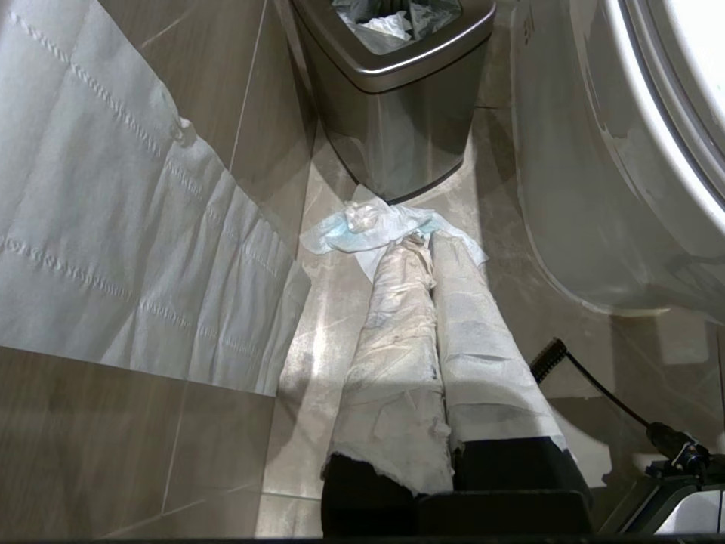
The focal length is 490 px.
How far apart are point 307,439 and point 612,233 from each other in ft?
1.48

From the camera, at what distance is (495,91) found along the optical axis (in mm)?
789

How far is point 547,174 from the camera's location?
2.112 ft

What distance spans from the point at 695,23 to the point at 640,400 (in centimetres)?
48.1

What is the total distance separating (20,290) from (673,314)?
2.395 ft

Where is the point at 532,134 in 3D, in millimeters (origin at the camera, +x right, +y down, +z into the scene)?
(240, -194, 688)

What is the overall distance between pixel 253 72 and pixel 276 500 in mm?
514

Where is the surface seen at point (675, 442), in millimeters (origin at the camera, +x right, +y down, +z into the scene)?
(317, 173, 481)

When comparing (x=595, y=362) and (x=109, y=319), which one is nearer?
(x=109, y=319)

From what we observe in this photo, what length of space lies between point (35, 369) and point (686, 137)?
1.274 ft

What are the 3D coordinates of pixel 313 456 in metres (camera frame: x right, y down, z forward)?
(-0.065, 0.242, 0.640)

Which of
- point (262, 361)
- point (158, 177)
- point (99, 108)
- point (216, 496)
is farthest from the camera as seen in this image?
point (216, 496)

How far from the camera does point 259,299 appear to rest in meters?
0.30

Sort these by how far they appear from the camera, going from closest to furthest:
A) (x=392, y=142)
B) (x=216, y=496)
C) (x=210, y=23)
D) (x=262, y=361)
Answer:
(x=262, y=361) → (x=210, y=23) → (x=216, y=496) → (x=392, y=142)

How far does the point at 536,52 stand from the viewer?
682 millimetres

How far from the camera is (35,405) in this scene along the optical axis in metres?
0.26

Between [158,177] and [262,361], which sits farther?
[262,361]

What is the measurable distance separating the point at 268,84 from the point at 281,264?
32.4cm

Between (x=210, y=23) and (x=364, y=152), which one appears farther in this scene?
(x=364, y=152)

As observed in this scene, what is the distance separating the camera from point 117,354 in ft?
0.57

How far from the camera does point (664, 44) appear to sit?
295 mm

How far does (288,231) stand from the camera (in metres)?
0.69

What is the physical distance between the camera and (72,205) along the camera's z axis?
145 mm
